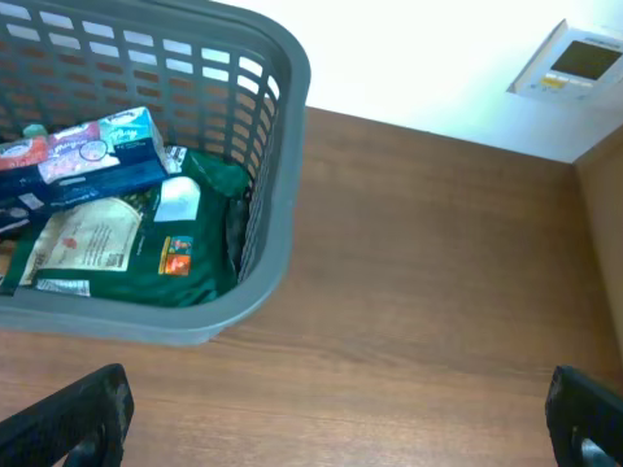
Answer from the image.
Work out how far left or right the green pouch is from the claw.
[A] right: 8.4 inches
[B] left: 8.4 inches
[B] left: 8.4 inches
